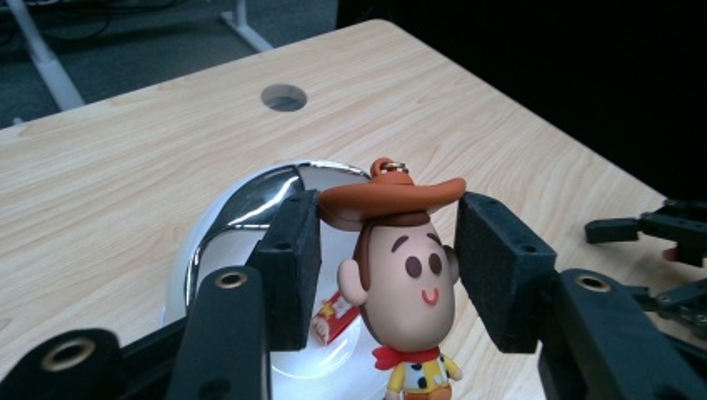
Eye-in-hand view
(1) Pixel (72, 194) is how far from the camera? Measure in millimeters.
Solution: 278
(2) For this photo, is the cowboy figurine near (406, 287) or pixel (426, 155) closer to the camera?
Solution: cowboy figurine near (406, 287)
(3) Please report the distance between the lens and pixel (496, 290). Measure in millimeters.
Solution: 78
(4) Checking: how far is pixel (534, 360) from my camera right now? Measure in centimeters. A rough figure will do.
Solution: 26
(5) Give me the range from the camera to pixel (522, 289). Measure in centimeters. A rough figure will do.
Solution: 7
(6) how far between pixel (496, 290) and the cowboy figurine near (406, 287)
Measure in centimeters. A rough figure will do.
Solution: 2
